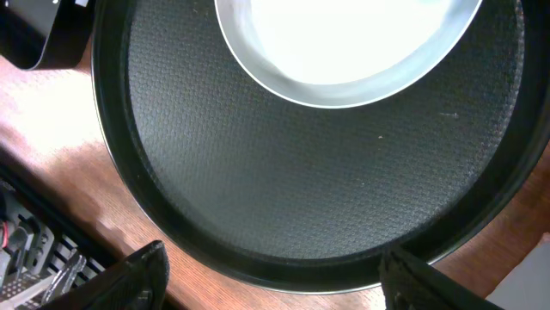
From where the camera is, is point (x=432, y=126) the more distant one compared to point (x=230, y=187)? True or false?
=> false
From where the camera is, is point (x=323, y=146) the more distant one compared to point (x=82, y=65)? True or false?
=> false
Camera-to-point (x=191, y=36) range?
=> 251 mm
Point (x=332, y=162) to point (x=432, y=126), how far?
=> 80 mm
If I'm looking through this camera, how far away is point (x=332, y=162)?
=> 233 mm
Length of the straight line joining point (x=230, y=187) and point (x=191, y=36)?
=> 142 mm
Give the 3D distance separating point (x=82, y=65) and point (x=323, y=146).
=> 263 mm
